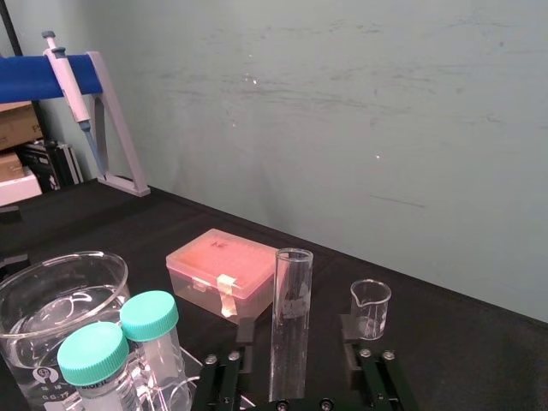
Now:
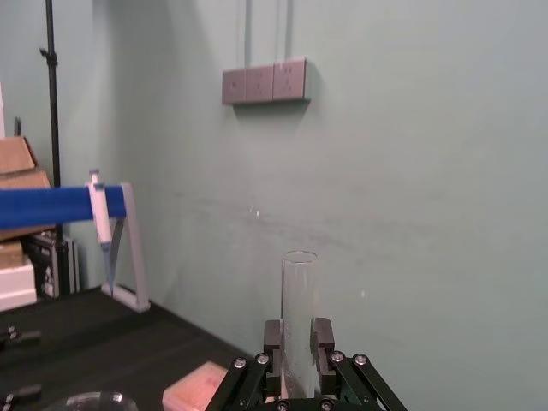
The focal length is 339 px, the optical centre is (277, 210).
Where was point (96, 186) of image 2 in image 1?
[55, 52]
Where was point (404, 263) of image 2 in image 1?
[425, 114]
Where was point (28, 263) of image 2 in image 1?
[30, 173]
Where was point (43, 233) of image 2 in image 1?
[36, 141]
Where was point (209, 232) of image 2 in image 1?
[204, 113]
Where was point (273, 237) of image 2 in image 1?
[275, 107]
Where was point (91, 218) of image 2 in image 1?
[61, 96]
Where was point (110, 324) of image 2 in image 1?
[110, 210]
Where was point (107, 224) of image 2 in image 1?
[80, 100]
